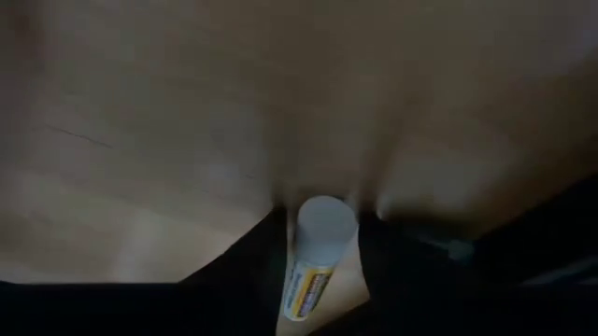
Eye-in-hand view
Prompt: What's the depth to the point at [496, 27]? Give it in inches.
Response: approximately 2.4 in

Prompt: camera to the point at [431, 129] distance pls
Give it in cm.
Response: approximately 8.0 cm

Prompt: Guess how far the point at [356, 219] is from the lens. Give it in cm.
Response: approximately 10.9 cm

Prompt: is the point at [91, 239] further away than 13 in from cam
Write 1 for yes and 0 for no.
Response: 0

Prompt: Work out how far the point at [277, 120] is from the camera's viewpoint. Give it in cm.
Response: approximately 8.1 cm

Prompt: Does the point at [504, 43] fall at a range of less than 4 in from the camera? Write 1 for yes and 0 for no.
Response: 1

